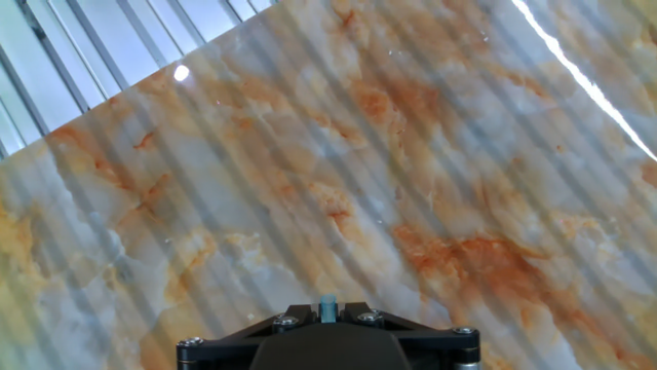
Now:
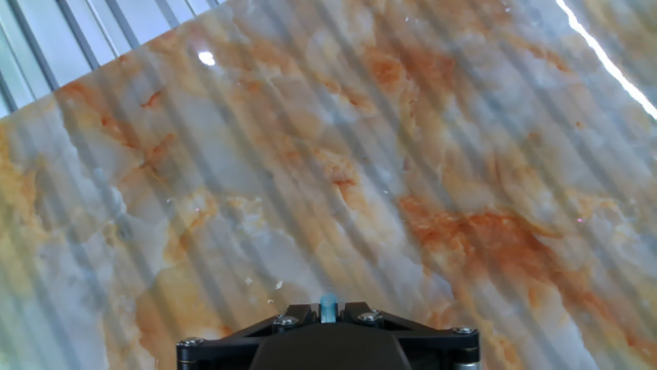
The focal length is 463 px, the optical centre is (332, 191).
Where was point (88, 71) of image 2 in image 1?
[79, 115]
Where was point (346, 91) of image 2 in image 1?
[336, 125]
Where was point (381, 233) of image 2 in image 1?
[377, 263]
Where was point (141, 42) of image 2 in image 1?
[130, 84]
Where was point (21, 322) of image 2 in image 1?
out of view
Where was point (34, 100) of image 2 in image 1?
[25, 146]
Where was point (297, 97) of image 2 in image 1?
[288, 132]
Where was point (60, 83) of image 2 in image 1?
[50, 128]
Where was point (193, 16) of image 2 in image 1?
[181, 56]
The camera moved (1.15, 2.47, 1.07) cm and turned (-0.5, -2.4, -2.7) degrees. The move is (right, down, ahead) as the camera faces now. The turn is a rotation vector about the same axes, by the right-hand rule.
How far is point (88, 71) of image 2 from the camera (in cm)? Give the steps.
In image 1: (79, 115)
Lens distortion: small
With the camera's turn undone = (79, 115) rotated by (0.5, 2.4, 2.7) degrees = (107, 101)
Parallax in y = 101 - 71 = 30 px
Pixels from centre = 101 - 191 = -90 px
Depth = (focal length × move down - pixels from centre × move ahead) / parallax = (463 × 2.47 - (-90) × 1.07) / 30 = (1143.61 - (-96.3)) / 30 = 1239.91 / 30 = 41.3 cm
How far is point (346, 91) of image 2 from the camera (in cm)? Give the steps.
In image 1: (336, 125)
Lens distortion: small
With the camera's turn undone = (336, 125) rotated by (0.5, 2.4, 2.7) degrees = (359, 121)
Parallax in y = 121 - 91 = 30 px
Pixels from centre = 121 - 191 = -70 px
Depth = (focal length × move down - pixels from centre × move ahead) / parallax = (463 × 2.47 - (-70) × 1.07) / 30 = (1143.61 - (-74.9)) / 30 = 1218.51 / 30 = 40.6 cm
